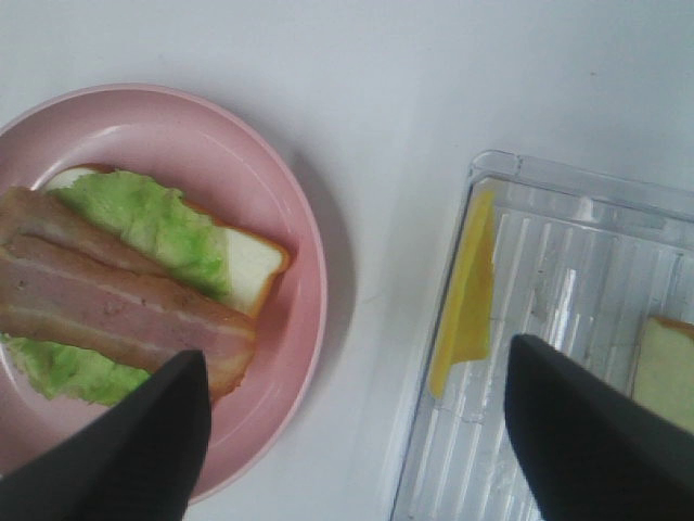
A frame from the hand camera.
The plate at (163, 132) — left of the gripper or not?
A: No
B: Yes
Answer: B
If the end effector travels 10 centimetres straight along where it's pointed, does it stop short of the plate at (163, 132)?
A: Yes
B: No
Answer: A
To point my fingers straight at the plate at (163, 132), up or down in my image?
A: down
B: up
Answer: B
